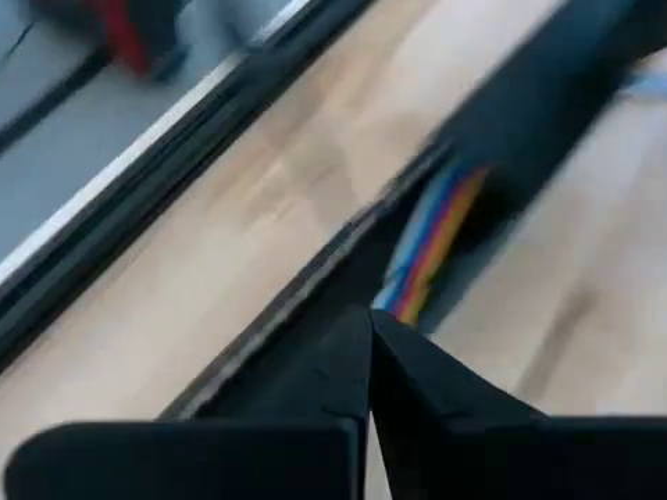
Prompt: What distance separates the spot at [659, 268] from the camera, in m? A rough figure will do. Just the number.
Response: 0.21

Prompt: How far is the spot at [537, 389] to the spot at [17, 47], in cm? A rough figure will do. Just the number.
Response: 156

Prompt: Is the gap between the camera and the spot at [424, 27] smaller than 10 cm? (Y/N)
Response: N

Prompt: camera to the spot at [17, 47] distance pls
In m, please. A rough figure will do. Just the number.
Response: 1.25

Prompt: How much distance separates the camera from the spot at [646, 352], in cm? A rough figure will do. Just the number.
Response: 19

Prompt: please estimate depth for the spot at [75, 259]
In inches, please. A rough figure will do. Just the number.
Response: 8

